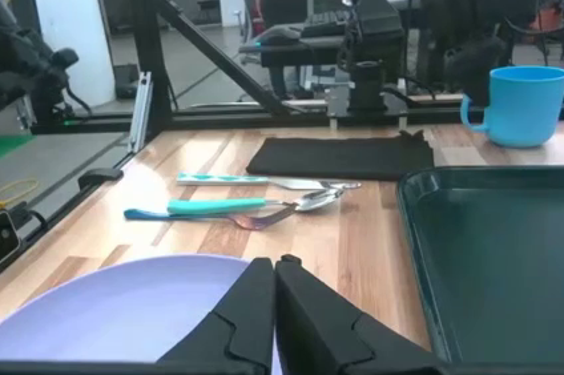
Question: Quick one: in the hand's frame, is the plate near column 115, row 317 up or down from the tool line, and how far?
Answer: Down: 0.148 metres.

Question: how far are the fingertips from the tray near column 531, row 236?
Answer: 0.384 metres.

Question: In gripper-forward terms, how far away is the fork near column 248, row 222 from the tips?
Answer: 0.326 metres.

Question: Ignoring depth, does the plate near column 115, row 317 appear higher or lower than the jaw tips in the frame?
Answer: Lower.

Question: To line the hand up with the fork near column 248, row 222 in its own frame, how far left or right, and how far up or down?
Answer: Right: 0.007 metres; down: 0.129 metres.

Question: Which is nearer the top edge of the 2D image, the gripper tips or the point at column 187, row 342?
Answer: The gripper tips.

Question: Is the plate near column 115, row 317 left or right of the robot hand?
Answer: Left.

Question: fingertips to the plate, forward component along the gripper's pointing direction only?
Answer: 0.186 metres.

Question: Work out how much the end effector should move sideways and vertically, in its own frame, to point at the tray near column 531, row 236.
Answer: Right: 0.262 metres; down: 0.112 metres.

